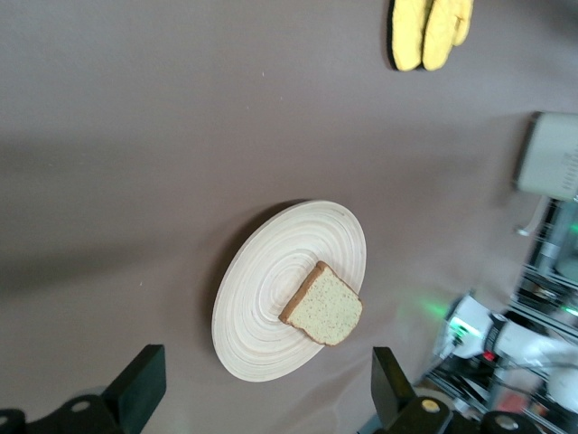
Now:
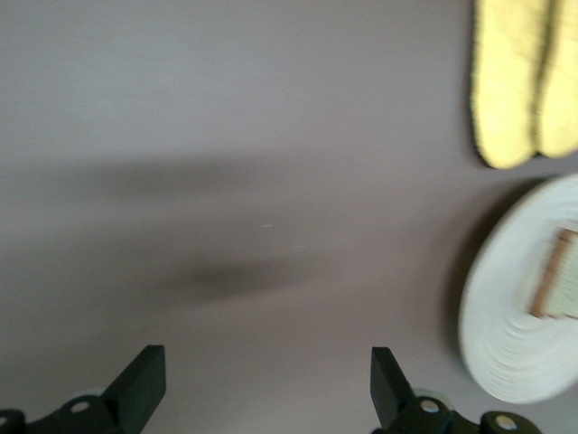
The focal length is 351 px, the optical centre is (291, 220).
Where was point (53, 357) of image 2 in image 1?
[91, 156]
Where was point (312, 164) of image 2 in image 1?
[296, 32]
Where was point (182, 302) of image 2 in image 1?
[198, 126]
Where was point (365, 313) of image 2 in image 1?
[315, 164]
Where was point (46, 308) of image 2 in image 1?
[91, 107]
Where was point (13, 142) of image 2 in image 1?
out of view
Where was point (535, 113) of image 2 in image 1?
[423, 35]
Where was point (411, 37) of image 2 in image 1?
out of view
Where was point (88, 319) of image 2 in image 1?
[124, 125]
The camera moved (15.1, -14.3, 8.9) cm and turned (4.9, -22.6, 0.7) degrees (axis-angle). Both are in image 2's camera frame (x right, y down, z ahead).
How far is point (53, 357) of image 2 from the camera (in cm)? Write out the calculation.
Same point in image 1: (91, 156)
Lens distortion: small
With the camera's turn undone = (91, 156) rotated by (-4.9, 22.6, -0.7) degrees = (248, 194)
Disparity in x = 248 - 53 = 195 px
Pixels from centre = 248 - 291 = -43 px
Depth = (focal length * move right - pixels from centre * move ahead) / disparity = (351 * 15.1 - (-43) * 8.9) / 195 = (5300.1 - (-382.7)) / 195 = 5682.8 / 195 = 29.1 cm
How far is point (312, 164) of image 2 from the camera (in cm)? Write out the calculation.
Same point in image 1: (296, 32)
Lens distortion: small
With the camera's turn undone = (296, 32) rotated by (-4.9, 22.6, -0.7) degrees = (437, 54)
Disparity in x = 437 - 312 = 125 px
Pixels from centre = 437 - 291 = 146 px
Depth = (focal length * move right - pixels from centre * move ahead) / disparity = (351 * 15.1 - 146 * 8.9) / 125 = (5300.1 - 1299.4) / 125 = 4000.7 / 125 = 32.0 cm
